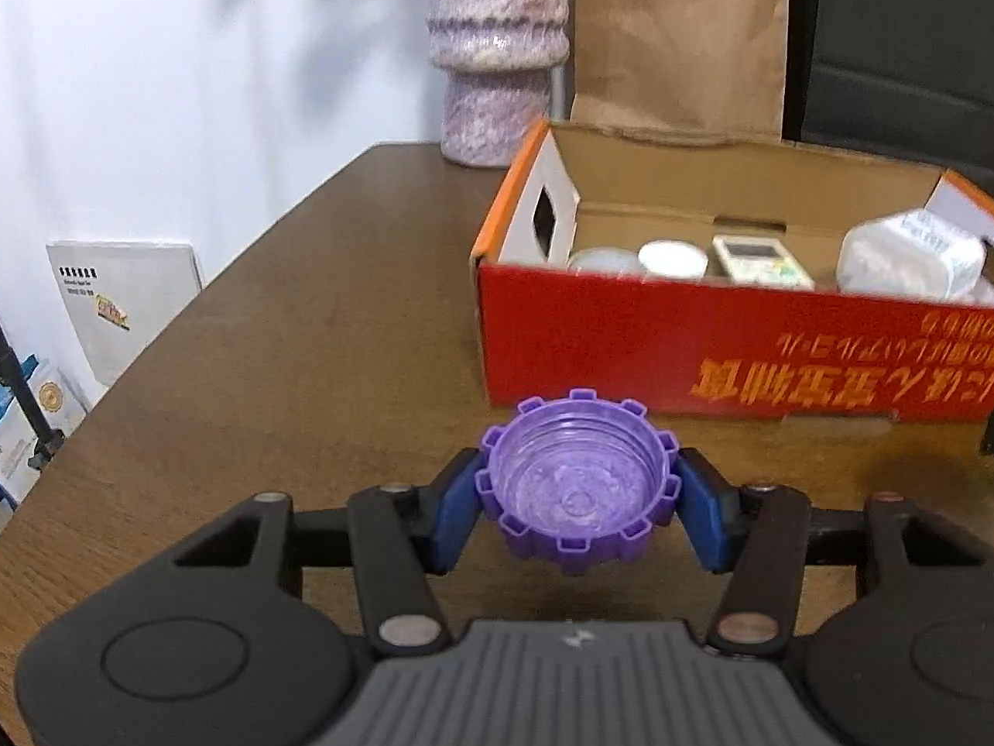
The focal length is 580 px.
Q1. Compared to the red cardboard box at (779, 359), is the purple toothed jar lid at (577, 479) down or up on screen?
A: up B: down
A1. B

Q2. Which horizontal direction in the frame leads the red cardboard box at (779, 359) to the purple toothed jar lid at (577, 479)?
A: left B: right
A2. A

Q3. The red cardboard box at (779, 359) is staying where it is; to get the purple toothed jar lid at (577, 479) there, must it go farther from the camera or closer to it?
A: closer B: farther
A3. B

